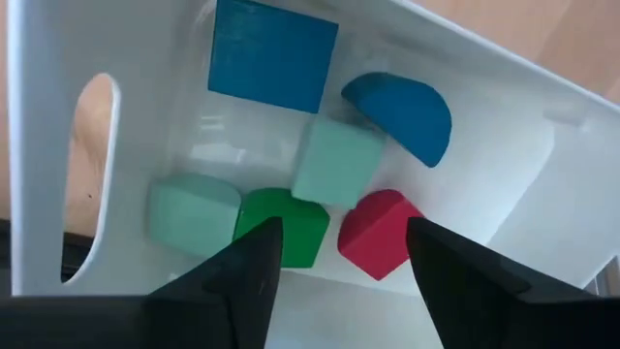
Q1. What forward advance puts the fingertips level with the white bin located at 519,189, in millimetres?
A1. 61 mm.

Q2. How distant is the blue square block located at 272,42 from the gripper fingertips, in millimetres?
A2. 68 mm.

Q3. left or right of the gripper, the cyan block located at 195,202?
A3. Left.

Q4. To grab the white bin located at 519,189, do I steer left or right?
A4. Right.

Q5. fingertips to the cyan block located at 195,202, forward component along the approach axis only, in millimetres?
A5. 22 mm.

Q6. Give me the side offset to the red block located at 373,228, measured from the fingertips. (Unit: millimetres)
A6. 17 mm right.

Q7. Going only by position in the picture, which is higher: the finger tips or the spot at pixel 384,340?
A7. The finger tips.

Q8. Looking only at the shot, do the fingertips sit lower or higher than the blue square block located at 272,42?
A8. Lower.

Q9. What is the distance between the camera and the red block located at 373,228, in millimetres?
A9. 139 mm.

